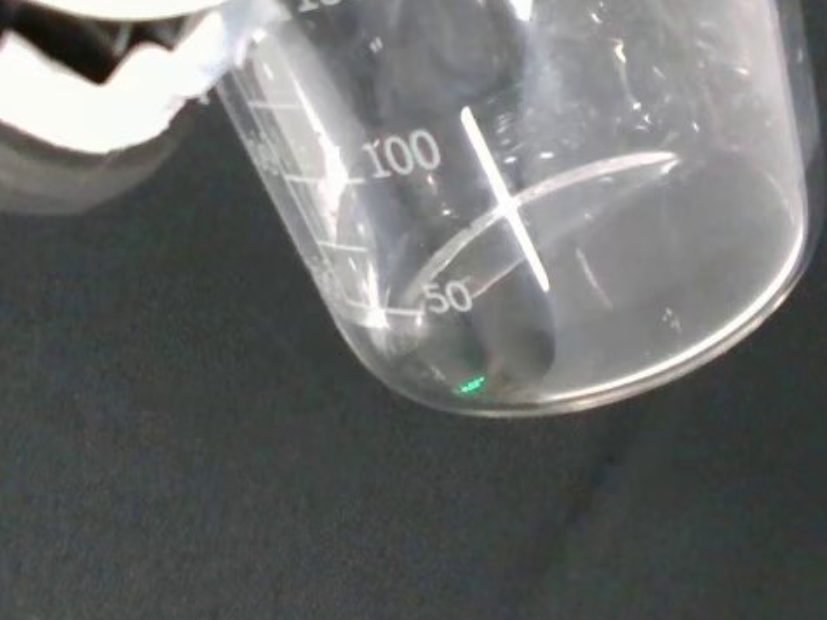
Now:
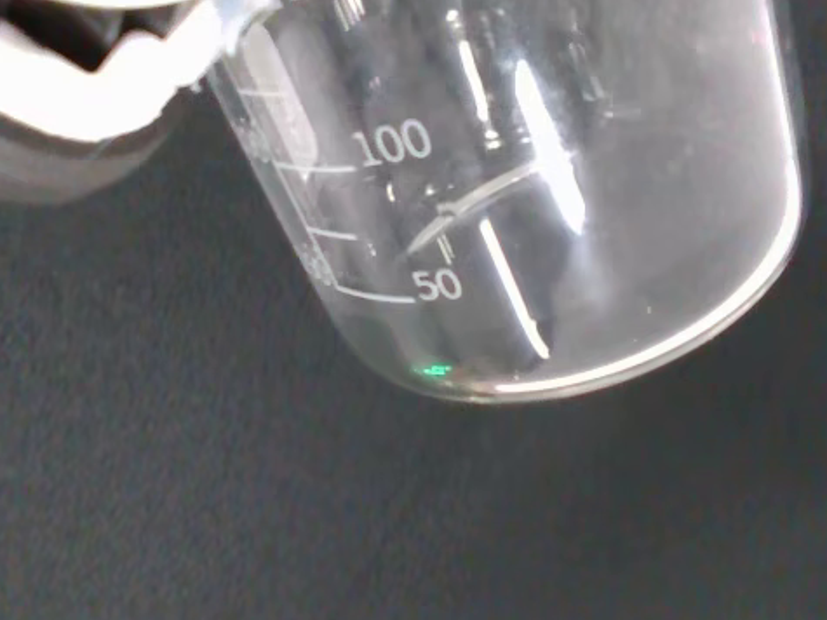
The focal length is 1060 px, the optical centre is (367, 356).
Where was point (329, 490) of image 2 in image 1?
out of view
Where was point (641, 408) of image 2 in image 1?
[758, 533]
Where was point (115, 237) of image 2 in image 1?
[139, 356]
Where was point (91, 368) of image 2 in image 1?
[120, 499]
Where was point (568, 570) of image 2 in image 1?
out of view
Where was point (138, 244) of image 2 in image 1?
[164, 362]
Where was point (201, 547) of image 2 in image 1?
out of view
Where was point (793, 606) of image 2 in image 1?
out of view
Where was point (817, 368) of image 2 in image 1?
out of view
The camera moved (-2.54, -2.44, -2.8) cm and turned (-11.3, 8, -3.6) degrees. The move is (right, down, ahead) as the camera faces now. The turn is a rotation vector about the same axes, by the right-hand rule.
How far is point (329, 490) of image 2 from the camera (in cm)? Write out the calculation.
Match in image 1: out of view, so can't triangulate
Depth by eye ≈ 33.0 cm
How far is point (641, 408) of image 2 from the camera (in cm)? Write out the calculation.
Match in image 1: (758, 533)
Lens distortion: small
Without the rotation = (758, 533) rotated by (11.3, -8, 3.6) degrees = (588, 338)
Parallax in y = 338 − 408 = -70 px
Pixels from centre = 338 − 356 = -18 px
Depth = (focal length × move down − pixels from centre × move ahead) / parallax = (1060 × (-2.44) − (-18) × (-2.8)) / (-70) = (-2586.4 − 50.4) / (-70) = -2636.8 / (-70) = 37.7 cm
